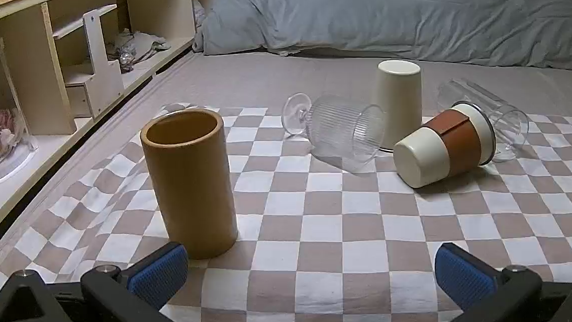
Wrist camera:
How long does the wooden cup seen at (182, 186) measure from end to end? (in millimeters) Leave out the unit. 130
